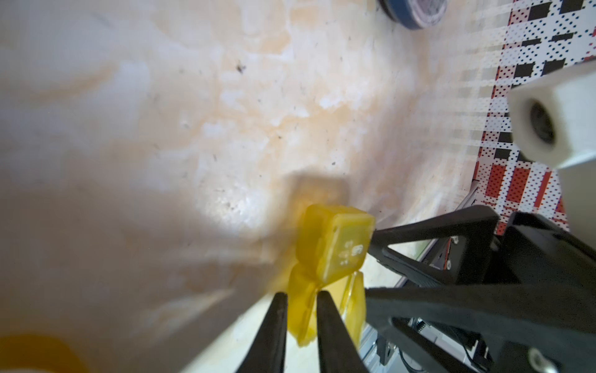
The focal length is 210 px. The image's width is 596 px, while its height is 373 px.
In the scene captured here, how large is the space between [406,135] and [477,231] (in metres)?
0.079

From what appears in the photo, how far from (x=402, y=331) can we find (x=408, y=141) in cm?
12.9

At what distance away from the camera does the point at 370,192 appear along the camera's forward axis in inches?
5.89

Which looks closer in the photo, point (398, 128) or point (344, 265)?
point (344, 265)

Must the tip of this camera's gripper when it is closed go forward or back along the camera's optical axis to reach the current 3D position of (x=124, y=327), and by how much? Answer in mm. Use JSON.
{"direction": "back", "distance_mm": 30}

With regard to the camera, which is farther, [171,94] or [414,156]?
[414,156]

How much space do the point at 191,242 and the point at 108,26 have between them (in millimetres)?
59

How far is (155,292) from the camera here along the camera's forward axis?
0.227 feet

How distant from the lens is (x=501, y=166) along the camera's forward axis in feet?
1.396

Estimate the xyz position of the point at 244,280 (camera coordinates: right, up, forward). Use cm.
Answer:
(-2.5, -4.0, 9.3)

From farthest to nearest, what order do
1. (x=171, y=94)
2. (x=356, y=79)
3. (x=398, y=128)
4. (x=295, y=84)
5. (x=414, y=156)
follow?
(x=414, y=156) > (x=398, y=128) > (x=356, y=79) > (x=295, y=84) > (x=171, y=94)

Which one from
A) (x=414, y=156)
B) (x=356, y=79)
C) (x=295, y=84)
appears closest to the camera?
(x=295, y=84)

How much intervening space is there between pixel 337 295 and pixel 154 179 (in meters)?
0.094

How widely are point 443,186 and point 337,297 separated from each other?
24.3cm

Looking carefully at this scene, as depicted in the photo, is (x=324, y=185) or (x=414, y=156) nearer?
(x=324, y=185)

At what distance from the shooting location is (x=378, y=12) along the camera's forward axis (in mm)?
111

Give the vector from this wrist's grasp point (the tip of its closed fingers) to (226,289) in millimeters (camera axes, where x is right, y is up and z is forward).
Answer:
(-31, 9, -8)

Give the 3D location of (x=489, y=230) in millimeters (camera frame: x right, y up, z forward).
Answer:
(116, -26, 128)

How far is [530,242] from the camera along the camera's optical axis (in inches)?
4.25

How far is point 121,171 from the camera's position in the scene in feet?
0.184

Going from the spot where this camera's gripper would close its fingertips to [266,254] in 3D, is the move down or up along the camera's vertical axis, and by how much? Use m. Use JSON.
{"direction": "up", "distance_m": 0.020}

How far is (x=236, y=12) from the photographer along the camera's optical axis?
66 millimetres

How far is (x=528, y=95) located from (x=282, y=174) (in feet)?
0.370

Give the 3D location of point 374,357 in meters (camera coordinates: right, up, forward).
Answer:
(0.083, -0.181, 0.234)

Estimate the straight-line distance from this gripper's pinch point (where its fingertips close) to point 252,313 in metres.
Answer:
0.025

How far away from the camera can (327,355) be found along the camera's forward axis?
0.202ft

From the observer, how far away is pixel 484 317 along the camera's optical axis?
0.080 meters
